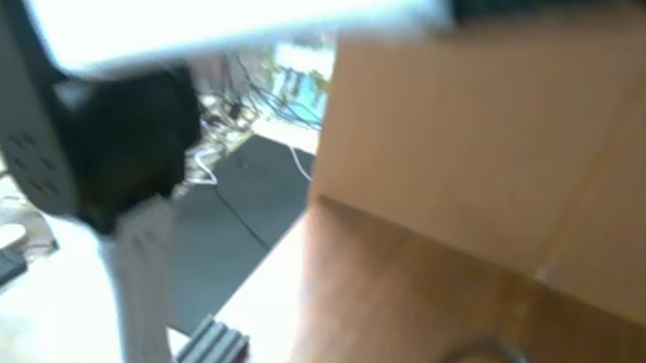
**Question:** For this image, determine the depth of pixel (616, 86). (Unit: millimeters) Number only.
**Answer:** 701

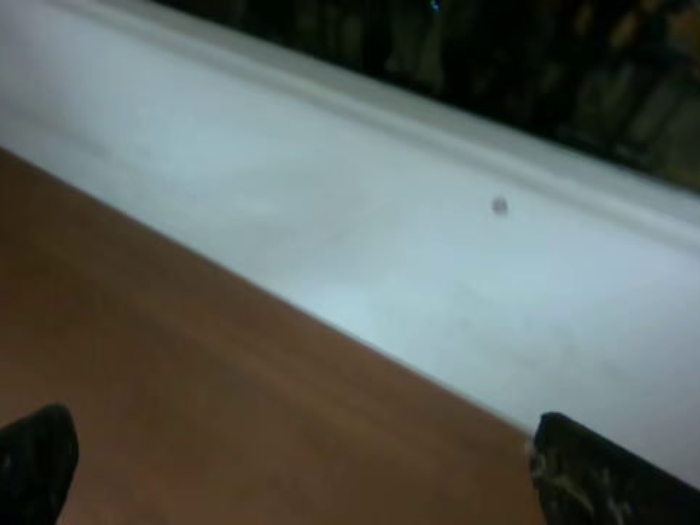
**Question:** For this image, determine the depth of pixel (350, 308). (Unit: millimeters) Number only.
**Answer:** 746

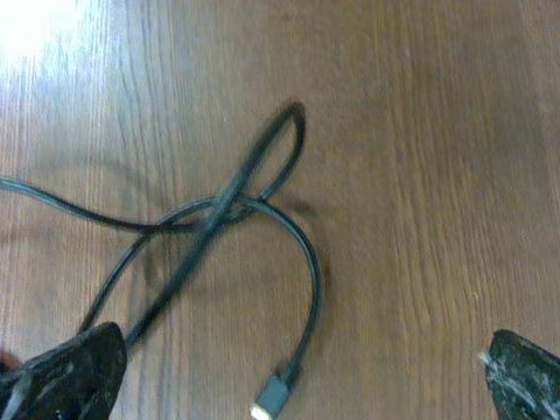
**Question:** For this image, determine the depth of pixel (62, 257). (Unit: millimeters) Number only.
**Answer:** 238

